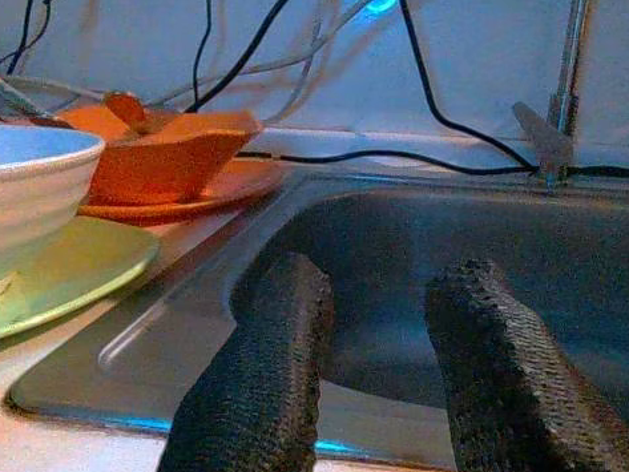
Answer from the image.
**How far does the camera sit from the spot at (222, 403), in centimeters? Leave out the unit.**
6.4

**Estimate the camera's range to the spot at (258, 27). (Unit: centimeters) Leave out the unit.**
53.5

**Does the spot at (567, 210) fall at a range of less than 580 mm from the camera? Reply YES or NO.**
YES

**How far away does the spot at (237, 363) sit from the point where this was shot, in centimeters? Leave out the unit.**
7.0

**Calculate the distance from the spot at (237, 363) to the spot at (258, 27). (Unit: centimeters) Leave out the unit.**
51.9

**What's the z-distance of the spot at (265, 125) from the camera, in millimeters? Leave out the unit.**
563

